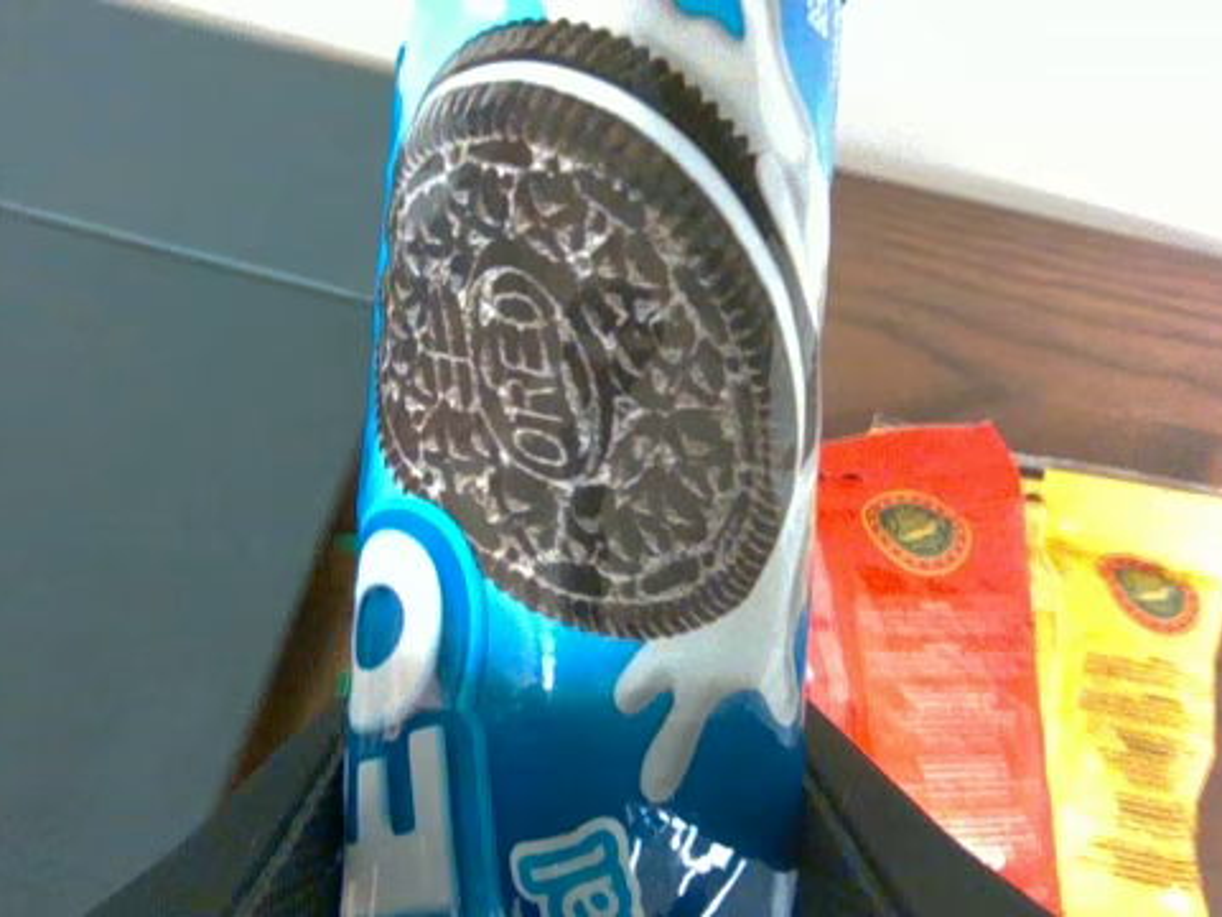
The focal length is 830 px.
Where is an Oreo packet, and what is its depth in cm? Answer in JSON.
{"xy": [589, 475], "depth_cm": 6.7}
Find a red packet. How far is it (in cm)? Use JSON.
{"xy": [922, 536], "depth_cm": 22.4}
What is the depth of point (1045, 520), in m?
0.25
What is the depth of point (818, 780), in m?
0.07
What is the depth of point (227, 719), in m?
0.24
